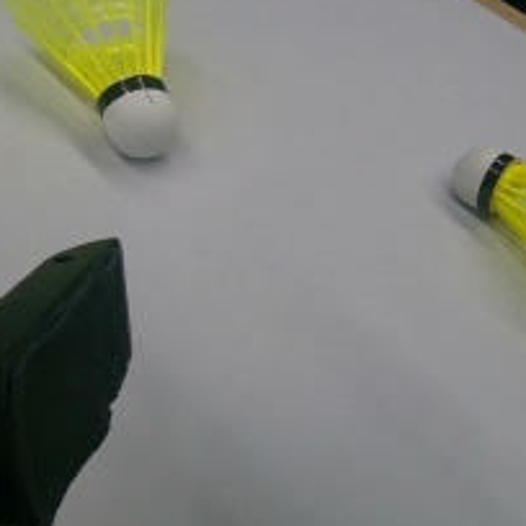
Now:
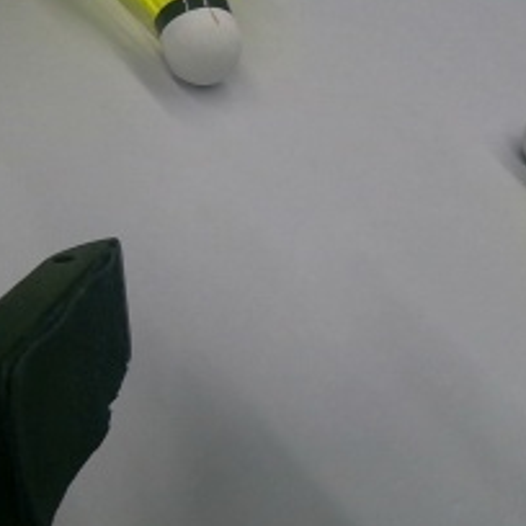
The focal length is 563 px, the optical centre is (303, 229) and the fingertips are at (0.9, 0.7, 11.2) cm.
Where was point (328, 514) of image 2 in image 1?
out of view
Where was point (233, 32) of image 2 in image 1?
[168, 109]
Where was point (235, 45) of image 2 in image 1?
[172, 120]
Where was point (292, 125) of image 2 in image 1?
[232, 187]
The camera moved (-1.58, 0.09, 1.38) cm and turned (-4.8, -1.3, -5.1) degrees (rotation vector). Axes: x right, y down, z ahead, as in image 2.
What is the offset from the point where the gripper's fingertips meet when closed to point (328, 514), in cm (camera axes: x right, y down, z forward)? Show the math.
Same point in image 1: out of view, so can't triangulate
Estimated depth ≈ 12.6 cm
Right of the camera = (x - centre x) × depth / focal length = (328 - 303) × 12.6 / 563 = 0.6 cm
Down from the camera = (y - centre y) × depth / focal length = (514 - 229) × 12.6 / 563 = 6.4 cm
From the fingertips = (right, down, depth) - fingertips = (0.6, 6.4, 12.6) - (0.9, 0.7, 11.2) = (-0.3, 5.7, 1.4) cm
Between the fingers? no
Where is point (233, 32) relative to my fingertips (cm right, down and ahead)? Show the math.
Same point in image 1: (168, 109)
Lens distortion: small
With the camera's turn undone = (168, 109) rotated by (4.8, 1.3, 5.1) degrees = (192, 48)
Disparity in x = 192 - 233 = -41 px
Pixels from centre = 192 - 303 = -111 px
Depth = (focal length × move right - pixels from centre × move ahead) / disparity = (563 × (-1.58) - (-111) × 1.38) / (-41) = (-889.54 - (-153.18)) / (-41) = -736.36 / (-41) = 18.0 cm
Right of the camera = (x - centre x) × depth / focal length = (233 - 303) × 18.0 / 563 = -2.2 cm
Down from the camera = (y - centre y) × depth / focal length = (32 - 229) × 18.0 / 563 = -6.3 cm
From the fingertips = (right, down, depth) - fingertips = (-2.2, -6.3, 18.0) - (0.9, 0.7, 11.2) = (-3.1, -7.0, 6.8) cm
Between the fingers? no
